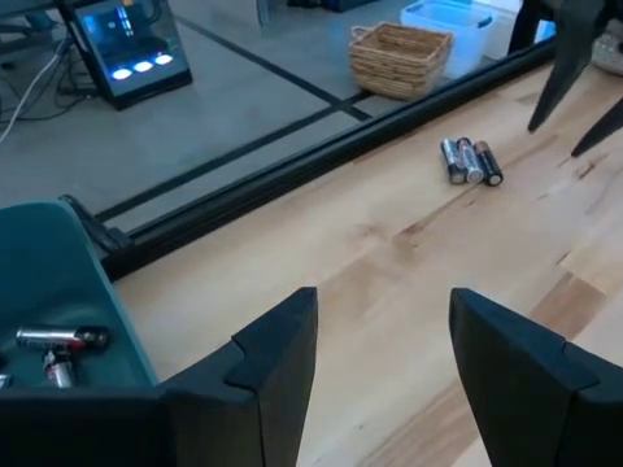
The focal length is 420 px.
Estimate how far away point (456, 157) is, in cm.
35.5
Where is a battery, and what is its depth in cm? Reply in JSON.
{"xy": [44, 337], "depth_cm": 24.3}
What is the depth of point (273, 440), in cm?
7.0
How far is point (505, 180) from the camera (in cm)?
35.1
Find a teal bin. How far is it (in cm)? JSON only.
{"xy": [14, 273], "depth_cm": 23.7}
